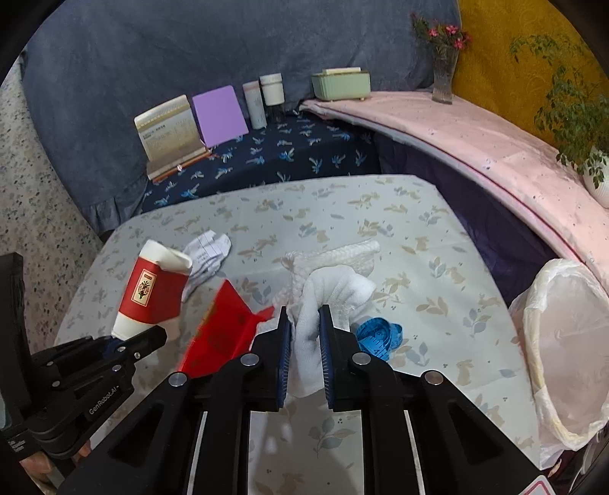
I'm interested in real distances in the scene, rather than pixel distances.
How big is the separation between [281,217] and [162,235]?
0.217 metres

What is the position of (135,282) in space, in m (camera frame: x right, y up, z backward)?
(-0.137, -0.021, -0.153)

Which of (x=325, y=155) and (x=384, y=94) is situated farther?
(x=384, y=94)

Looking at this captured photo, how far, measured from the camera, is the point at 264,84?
0.696 metres

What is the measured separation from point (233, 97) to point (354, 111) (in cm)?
46.2

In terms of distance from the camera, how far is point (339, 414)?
0.151 metres

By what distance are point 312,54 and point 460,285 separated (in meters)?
0.939

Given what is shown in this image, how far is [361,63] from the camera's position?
28.67 inches

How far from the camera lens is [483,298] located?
0.632 ft

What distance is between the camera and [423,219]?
0.285m

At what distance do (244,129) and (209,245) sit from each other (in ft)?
2.138

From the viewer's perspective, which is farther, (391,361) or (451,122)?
(451,122)

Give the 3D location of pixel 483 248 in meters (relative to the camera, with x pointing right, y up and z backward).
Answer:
(0.484, 0.020, -0.509)

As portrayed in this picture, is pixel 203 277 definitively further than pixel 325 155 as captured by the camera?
No

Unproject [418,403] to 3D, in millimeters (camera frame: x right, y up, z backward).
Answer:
(38, -50, -62)

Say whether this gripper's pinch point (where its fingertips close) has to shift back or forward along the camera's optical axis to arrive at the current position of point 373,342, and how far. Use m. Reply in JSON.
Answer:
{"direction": "forward", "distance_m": 0.033}

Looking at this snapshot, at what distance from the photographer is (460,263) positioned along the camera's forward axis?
22.8 centimetres

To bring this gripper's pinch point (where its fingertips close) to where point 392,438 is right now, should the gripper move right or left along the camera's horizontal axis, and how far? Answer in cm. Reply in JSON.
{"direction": "right", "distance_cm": 2.1}

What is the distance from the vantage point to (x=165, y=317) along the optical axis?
17.9 cm

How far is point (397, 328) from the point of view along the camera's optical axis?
18.0 centimetres

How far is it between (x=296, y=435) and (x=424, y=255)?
8.76 inches

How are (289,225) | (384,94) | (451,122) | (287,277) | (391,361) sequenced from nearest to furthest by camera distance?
(391,361) → (287,277) → (289,225) → (451,122) → (384,94)

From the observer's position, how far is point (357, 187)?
356mm

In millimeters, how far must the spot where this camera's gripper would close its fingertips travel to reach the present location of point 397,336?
90

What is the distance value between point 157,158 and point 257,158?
1.358 ft

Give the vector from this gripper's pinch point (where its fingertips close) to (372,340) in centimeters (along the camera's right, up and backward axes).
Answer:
(4.8, -2.6, -3.5)

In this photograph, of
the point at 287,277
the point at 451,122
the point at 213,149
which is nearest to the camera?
the point at 287,277
